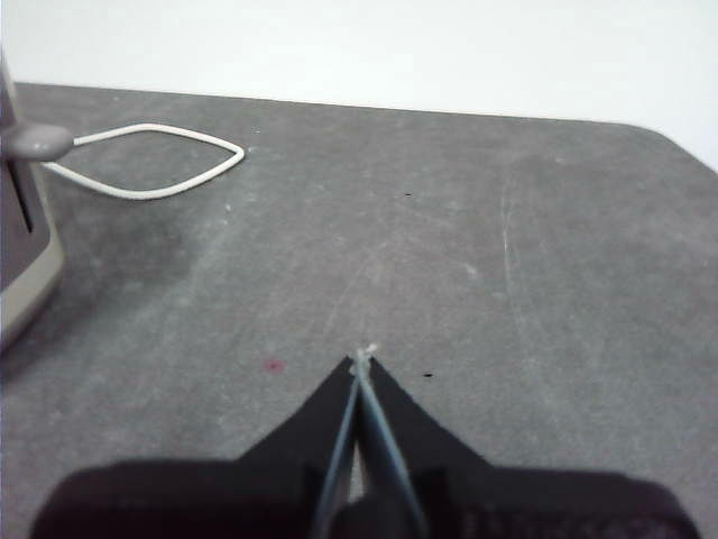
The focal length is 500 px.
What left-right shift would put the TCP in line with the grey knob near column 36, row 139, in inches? Left by 6.9 in
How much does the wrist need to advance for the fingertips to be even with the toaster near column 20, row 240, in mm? About 143 mm
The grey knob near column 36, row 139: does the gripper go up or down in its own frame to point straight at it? Up
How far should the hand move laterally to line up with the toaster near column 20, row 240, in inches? Left by 7.3 in
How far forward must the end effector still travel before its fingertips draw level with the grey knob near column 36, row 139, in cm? About 16.2 cm
